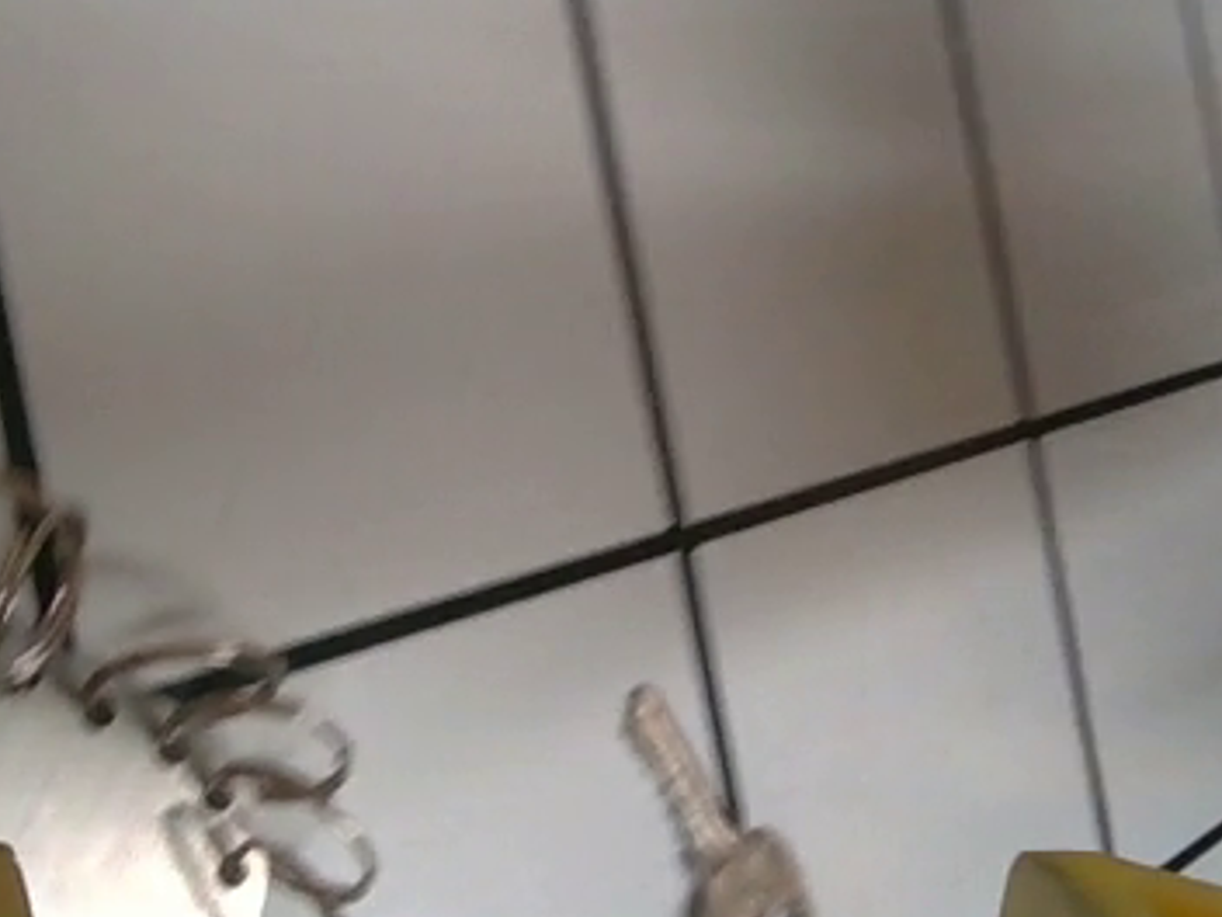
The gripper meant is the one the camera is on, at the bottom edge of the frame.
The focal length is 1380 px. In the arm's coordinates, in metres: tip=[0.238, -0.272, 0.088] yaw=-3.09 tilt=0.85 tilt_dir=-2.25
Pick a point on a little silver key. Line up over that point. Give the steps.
Little silver key: at (720, 852)
Where the gripper would land: (75, 781)
Offset right in the picture ≈ 0.103 m
Offset up in the picture ≈ -0.018 m
Picture right, in the arm's axes = (cos(yaw), sin(yaw)) = (cos(-3.09), sin(-3.09)) = (-0.999, -0.052)
Picture up, in the arm's axes = (-sin(yaw), cos(yaw)) = (0.052, -0.999)
Move = offset right * picture right + offset up * picture up = 0.103 * (-0.999, -0.052) + (-0.018) * (0.052, -0.999) = (-0.104, 0.013) m
New position = tip + move = (0.238, -0.272) + (-0.104, 0.013) = (0.134, -0.259) m
Distance to move = sqrt((-0.104)^2 + 0.013^2) = 0.105 m
Lined up to begin with (within 0.02 m)? 0.105 >= 0.02, so no
